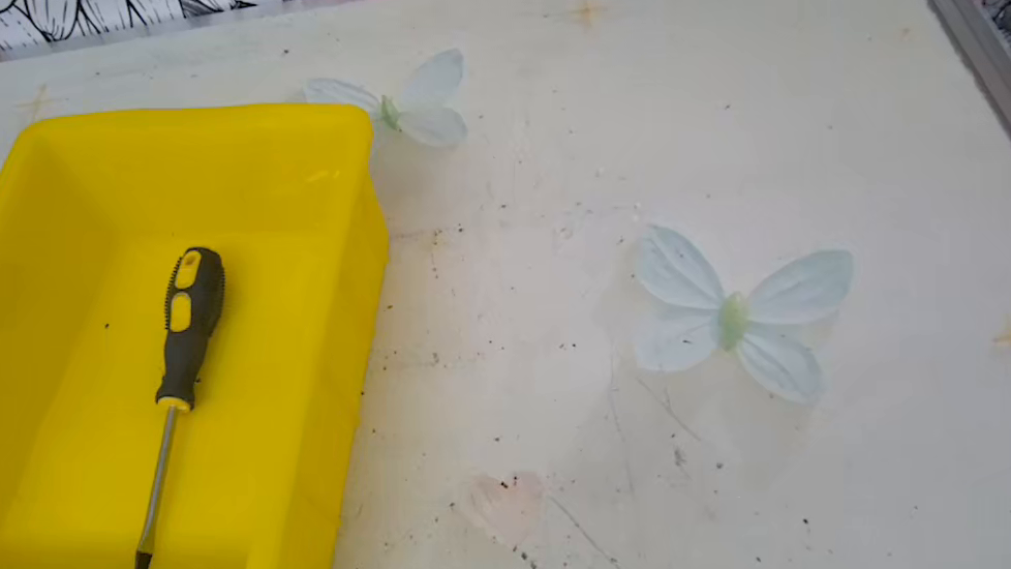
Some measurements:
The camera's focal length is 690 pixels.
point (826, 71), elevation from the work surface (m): 0.00
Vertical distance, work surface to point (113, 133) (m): 0.07
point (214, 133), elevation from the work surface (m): 0.07
